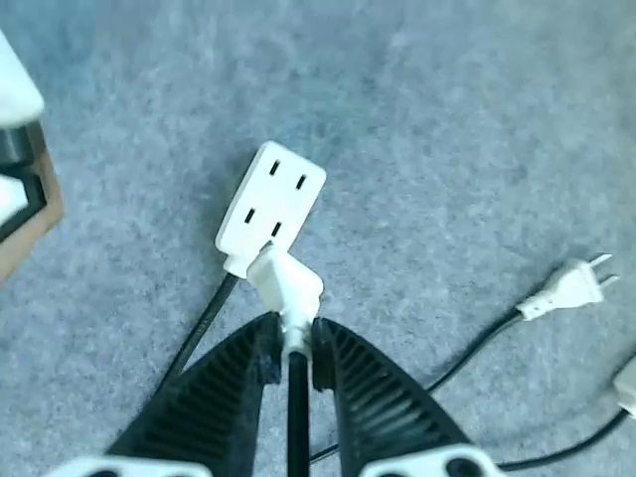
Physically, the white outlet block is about 5.5 centimeters in length.
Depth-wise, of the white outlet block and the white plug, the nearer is the white plug.
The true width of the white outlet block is 2.9 centimeters.
